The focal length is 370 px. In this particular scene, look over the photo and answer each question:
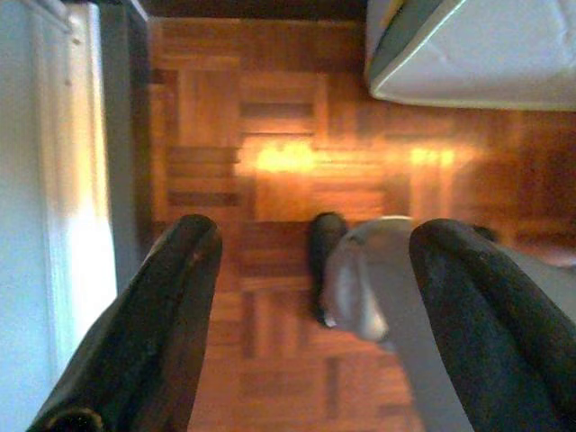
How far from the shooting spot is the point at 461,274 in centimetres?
7.8

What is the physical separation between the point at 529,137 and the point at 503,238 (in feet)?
0.595

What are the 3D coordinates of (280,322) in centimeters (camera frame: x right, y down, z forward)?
(-1.9, 18.9, 64.4)

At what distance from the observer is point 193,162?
2.026ft

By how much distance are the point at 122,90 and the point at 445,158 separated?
1.720 feet

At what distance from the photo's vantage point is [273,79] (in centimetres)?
60.8

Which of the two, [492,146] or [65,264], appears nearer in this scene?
[65,264]

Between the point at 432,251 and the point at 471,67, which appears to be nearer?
the point at 432,251

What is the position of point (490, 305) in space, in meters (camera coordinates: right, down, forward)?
(0.037, 0.017, 0.068)

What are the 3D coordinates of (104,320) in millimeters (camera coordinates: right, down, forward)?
(-31, 18, 61)

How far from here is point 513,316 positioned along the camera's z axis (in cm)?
6.4

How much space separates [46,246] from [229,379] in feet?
1.265

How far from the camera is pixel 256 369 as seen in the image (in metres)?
0.655

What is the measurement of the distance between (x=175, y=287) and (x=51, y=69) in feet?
1.597

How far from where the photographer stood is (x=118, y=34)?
50.7cm

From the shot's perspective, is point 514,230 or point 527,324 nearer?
point 527,324

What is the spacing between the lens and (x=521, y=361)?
0.198 feet

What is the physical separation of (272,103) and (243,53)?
0.092 meters

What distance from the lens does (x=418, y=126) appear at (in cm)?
62.7

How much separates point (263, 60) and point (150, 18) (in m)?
0.186

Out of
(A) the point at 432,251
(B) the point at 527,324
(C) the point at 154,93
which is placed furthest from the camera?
(C) the point at 154,93

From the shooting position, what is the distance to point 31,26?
1.304 ft

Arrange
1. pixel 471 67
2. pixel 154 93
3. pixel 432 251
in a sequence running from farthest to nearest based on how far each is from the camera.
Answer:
pixel 154 93
pixel 471 67
pixel 432 251
